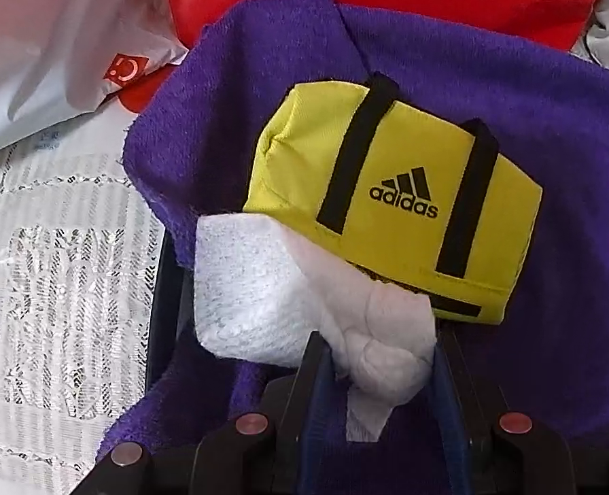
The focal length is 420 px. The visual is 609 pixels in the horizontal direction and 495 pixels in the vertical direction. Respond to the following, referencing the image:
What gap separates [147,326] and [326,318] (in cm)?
7.9

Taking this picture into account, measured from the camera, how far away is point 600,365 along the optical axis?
14.3 centimetres

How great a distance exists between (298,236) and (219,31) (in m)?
0.102

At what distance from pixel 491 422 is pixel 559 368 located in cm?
9.6

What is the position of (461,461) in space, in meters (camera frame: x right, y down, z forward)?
(0.029, 0.043, 0.070)

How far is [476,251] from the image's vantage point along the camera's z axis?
0.141m

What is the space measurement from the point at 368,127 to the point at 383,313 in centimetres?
7.3

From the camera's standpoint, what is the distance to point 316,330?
114 millimetres

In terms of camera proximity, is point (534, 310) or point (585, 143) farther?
point (585, 143)

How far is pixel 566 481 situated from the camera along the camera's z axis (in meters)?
0.054

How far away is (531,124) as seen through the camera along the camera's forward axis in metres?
0.187

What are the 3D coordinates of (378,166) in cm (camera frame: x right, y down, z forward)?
(2.7, -3.0, 15.1)

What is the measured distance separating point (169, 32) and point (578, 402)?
0.271 meters

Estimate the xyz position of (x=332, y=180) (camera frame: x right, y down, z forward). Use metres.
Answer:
(0.010, -0.024, 0.147)

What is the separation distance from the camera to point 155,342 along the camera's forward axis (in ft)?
0.388

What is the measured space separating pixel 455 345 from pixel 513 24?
0.168m

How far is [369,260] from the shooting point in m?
0.143

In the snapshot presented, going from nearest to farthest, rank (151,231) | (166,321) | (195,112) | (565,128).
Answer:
(166,321)
(195,112)
(151,231)
(565,128)

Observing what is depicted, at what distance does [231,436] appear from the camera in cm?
7.6

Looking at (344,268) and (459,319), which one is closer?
(344,268)

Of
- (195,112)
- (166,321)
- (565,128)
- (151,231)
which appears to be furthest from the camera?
(565,128)

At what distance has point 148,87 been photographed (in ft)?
0.634

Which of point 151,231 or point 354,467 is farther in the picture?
point 151,231
